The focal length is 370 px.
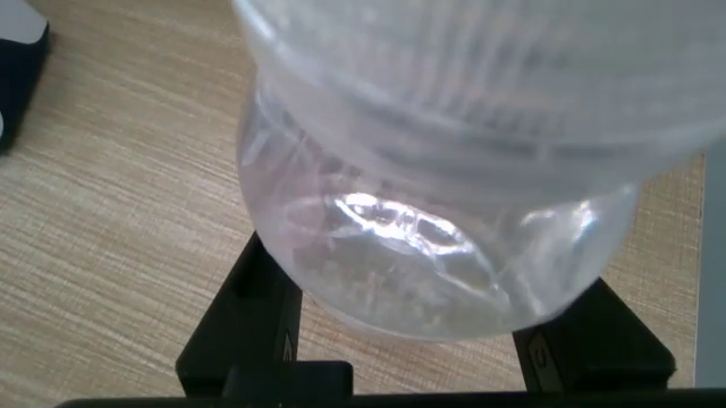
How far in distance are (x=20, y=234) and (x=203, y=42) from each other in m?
0.161

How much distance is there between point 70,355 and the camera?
18.0 cm

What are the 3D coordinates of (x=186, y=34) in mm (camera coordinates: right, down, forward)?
(-123, -119, 259)

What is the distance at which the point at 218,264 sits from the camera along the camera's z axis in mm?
196

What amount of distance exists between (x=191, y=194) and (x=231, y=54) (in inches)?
4.10

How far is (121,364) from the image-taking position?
17.8 cm

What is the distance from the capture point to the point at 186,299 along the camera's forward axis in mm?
189

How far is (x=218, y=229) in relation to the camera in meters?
0.204

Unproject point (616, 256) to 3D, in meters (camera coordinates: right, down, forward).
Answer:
(0.138, 0.029, 0.198)

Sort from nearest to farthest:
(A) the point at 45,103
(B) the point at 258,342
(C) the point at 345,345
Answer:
(B) the point at 258,342
(C) the point at 345,345
(A) the point at 45,103

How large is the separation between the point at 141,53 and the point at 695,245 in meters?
0.359

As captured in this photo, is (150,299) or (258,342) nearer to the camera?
(258,342)

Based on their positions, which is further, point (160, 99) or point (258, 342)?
point (160, 99)

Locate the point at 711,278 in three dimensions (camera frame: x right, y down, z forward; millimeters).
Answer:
(183, 40, 191)

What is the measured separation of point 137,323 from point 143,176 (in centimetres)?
8.5

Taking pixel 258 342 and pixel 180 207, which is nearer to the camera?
pixel 258 342

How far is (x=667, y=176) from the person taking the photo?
0.695ft

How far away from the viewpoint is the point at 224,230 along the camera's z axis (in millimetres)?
204

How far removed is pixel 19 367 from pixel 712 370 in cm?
33.1

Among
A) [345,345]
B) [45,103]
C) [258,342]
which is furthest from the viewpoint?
[45,103]

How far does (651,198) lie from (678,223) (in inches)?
0.72

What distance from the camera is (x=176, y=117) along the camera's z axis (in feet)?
0.763

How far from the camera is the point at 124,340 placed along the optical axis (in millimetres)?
182
